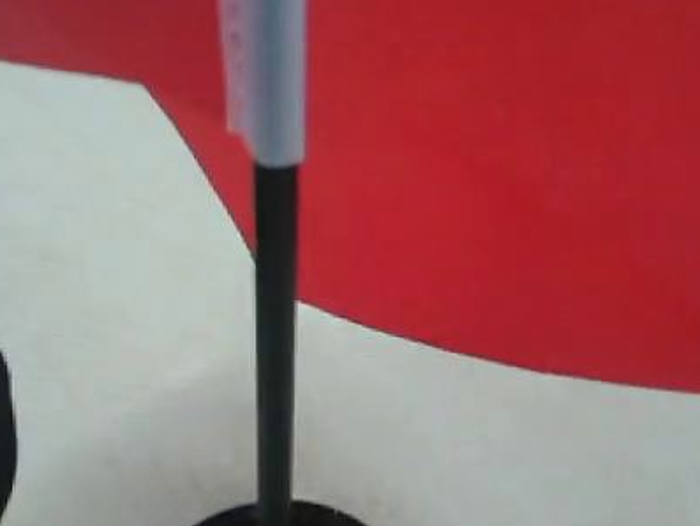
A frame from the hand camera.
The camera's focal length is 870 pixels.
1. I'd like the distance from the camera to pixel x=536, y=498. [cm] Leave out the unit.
23
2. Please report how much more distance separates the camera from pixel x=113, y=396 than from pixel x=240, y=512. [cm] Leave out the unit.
5
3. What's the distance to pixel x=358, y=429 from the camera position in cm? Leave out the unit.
24
